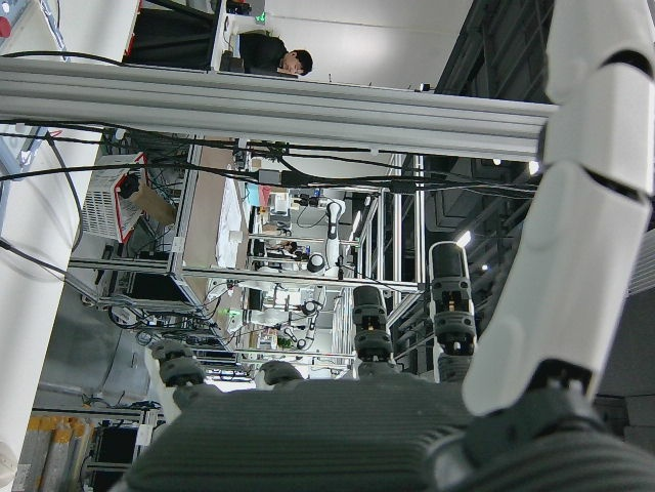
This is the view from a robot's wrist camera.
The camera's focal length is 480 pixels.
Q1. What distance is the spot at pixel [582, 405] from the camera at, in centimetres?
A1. 8.6 cm

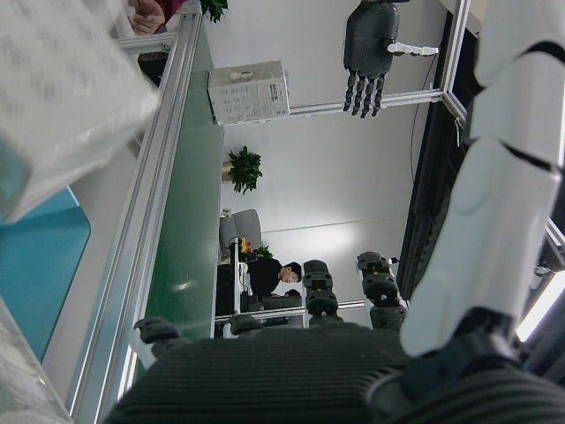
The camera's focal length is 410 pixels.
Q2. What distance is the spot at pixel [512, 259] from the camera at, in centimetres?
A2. 9.2 cm

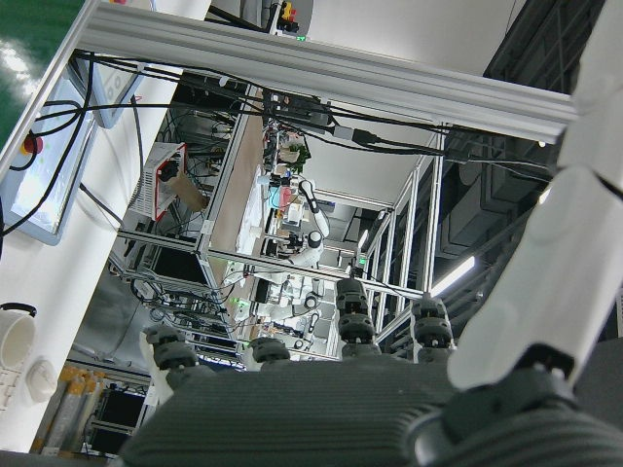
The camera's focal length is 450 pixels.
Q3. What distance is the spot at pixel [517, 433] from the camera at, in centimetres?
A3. 8.1 cm

